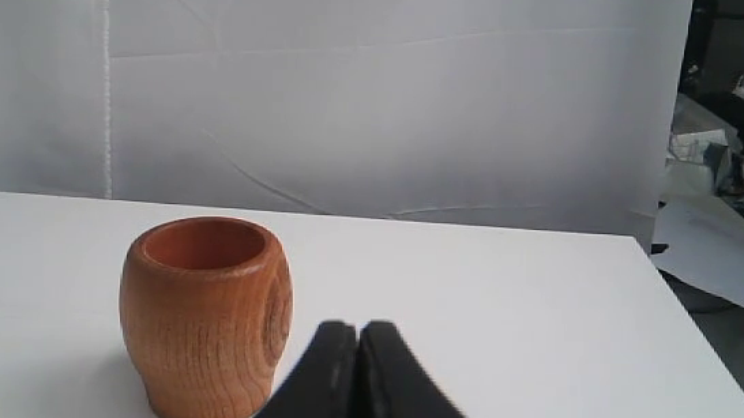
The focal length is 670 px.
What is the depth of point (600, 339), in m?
0.567
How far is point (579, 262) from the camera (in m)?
0.713
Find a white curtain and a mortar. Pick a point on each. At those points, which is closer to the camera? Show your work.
White curtain: pixel (390, 53), depth ≈ 77.6 cm
Mortar: pixel (206, 320), depth ≈ 38.3 cm
Depths: 38.3 < 77.6
Closer: mortar
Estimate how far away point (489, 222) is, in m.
0.869
